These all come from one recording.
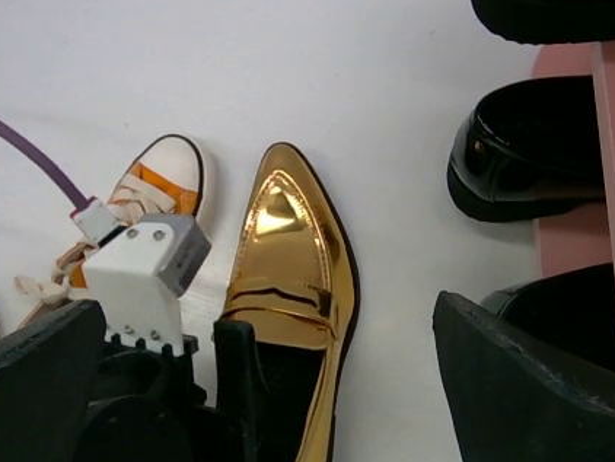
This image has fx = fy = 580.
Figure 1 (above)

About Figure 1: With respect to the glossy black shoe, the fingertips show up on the left side of the frame.
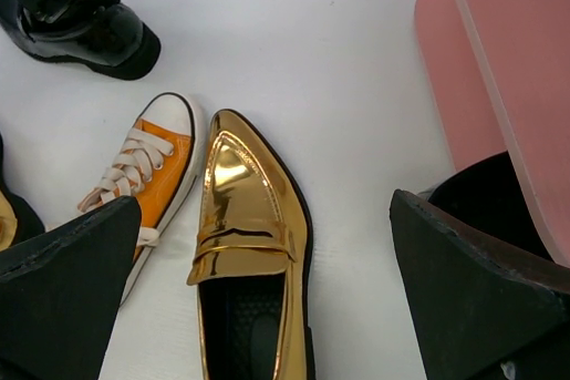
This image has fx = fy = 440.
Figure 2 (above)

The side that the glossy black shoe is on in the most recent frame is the left.
